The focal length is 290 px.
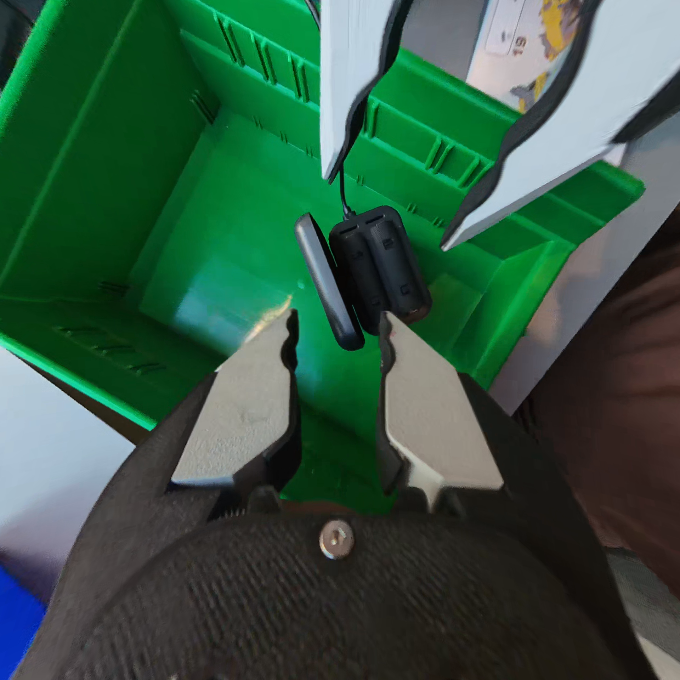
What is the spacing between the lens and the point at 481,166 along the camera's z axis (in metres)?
0.157

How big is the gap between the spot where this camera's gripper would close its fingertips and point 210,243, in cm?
15.0

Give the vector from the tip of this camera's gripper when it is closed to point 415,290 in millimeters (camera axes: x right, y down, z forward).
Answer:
(47, -16, 25)

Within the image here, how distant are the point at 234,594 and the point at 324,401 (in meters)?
0.194

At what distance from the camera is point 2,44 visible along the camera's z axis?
0.225 meters

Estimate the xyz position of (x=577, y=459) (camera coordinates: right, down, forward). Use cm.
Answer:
(26.3, 13.2, 31.6)

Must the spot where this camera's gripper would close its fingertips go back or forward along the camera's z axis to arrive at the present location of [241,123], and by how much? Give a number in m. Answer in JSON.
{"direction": "forward", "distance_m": 0.078}

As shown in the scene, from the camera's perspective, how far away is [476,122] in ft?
0.448

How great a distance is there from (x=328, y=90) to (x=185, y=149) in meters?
0.188

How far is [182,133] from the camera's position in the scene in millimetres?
217

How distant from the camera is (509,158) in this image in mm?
90

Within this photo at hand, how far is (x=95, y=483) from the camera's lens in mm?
171

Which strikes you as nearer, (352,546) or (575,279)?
(352,546)

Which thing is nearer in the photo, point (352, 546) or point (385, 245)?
point (352, 546)

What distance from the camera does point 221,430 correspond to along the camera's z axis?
0.242 ft

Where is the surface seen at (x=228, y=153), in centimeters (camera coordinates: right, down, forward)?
(-9.0, -15.1, 23.2)

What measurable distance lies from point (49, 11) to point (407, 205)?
214 mm

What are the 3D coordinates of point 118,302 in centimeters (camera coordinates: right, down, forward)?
(-18.3, -3.1, 23.6)

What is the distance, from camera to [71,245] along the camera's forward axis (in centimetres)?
18.7

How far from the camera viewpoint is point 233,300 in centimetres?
23.6

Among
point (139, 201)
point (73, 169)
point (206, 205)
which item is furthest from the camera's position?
point (206, 205)

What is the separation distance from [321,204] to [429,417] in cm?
20.6

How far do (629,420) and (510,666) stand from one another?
1.087ft

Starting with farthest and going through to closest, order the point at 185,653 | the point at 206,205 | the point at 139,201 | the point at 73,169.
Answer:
the point at 206,205, the point at 139,201, the point at 73,169, the point at 185,653

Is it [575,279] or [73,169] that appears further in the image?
[575,279]

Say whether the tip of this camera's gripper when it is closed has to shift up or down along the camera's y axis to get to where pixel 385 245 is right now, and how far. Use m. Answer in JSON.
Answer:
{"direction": "up", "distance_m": 0.043}

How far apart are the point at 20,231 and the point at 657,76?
0.270 m
